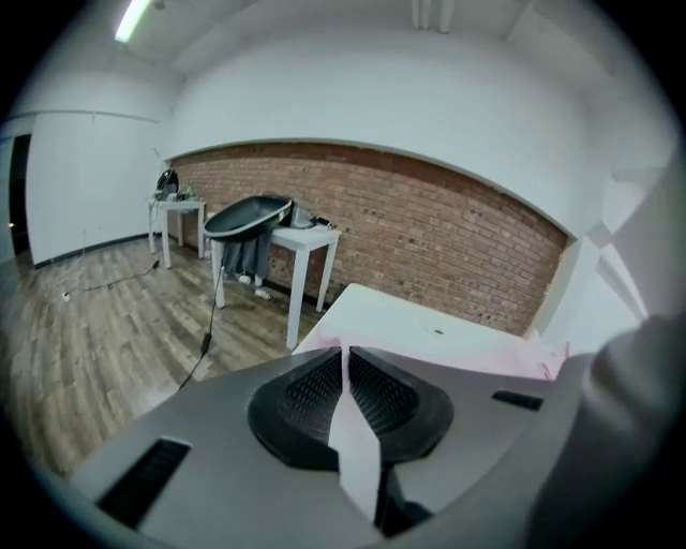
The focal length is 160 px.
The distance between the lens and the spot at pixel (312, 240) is 0.844m.
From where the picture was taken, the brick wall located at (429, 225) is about 1.115m away.
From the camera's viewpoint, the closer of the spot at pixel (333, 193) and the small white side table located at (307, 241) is the small white side table located at (307, 241).
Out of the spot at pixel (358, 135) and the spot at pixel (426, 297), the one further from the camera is the spot at pixel (426, 297).
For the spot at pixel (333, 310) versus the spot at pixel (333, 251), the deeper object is the spot at pixel (333, 251).
